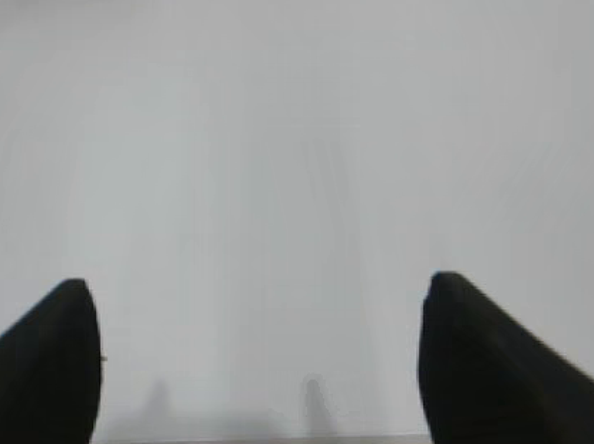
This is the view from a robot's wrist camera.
### How big is the depth gap between the surface at (277, 121) and the surface at (2, 343) (cm)? Leave out the unit.
25.5

### How big is the depth gap between the surface at (320, 32) and the surface at (98, 204) (cm)? Leave out the unit.
6.5

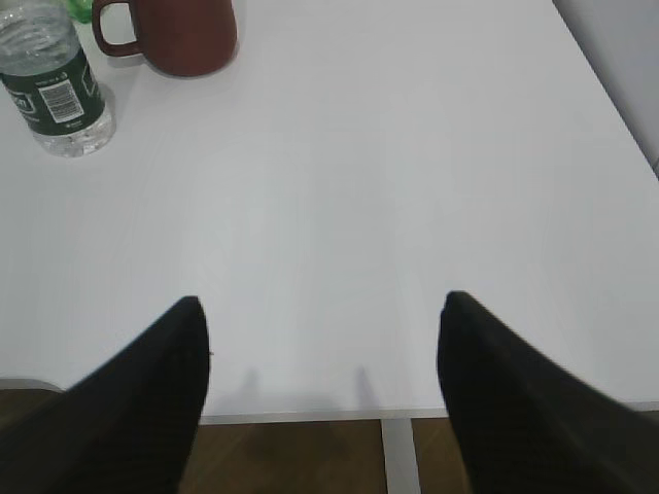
### How big is the depth gap between the surface at (357, 70) and the surface at (91, 156) (cm)? Leave out the unit.
5.7

### How big is the depth gap between the surface at (146, 42) and the surface at (293, 275) (cm)? Leave out the unit.
8.5

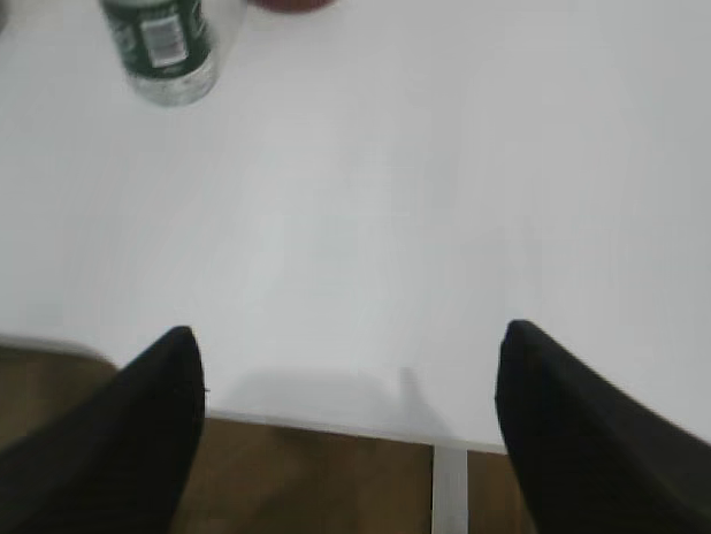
### How big is the depth gap between the surface at (645, 292) and the surface at (543, 432) (cm)? Leave out the unit.
19.0

